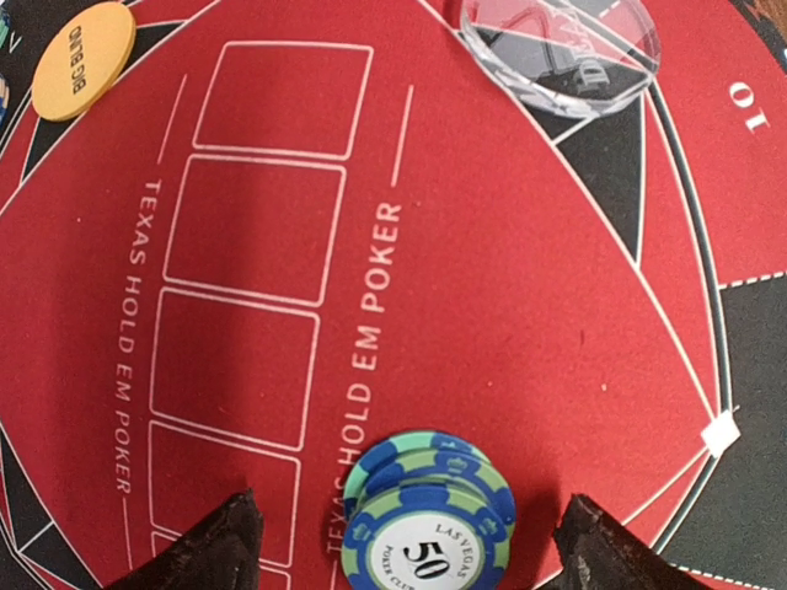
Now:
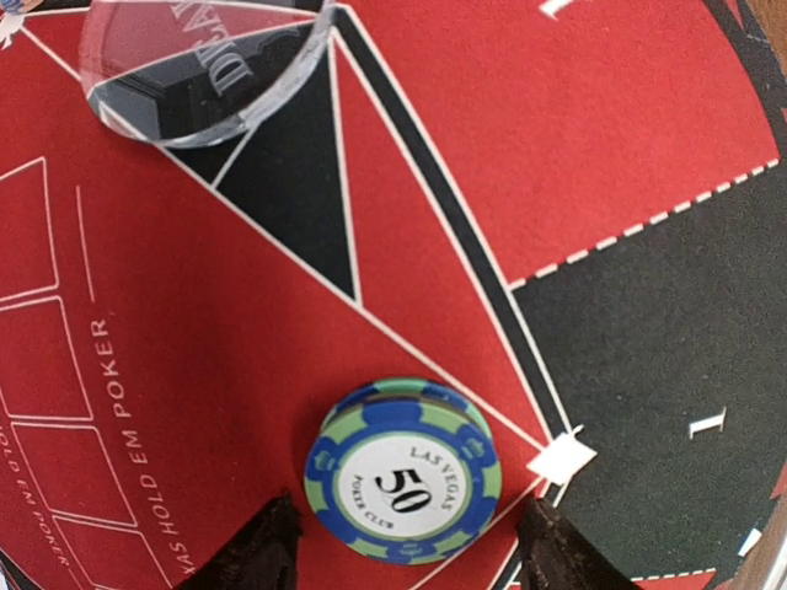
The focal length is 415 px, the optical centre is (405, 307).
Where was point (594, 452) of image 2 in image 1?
[739, 434]
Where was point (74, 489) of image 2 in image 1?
[222, 389]
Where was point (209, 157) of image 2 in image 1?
[553, 122]
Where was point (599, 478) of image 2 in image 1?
[737, 459]
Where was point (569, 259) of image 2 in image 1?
[748, 281]
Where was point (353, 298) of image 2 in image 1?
[635, 261]
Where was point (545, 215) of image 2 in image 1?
[740, 247]
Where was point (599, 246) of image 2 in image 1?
[762, 278]
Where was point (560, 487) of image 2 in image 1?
[714, 460]
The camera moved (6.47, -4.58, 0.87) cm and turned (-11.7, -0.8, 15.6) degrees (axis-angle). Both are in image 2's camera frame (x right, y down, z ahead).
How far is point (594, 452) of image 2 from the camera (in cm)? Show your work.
Match in image 1: (739, 434)
Lens distortion: too large to triangulate
Depth by eye: about 9.1 cm
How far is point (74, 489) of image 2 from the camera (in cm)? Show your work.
Match in image 1: (222, 389)
Lens distortion: too large to triangulate
Depth by eye: about 9.5 cm
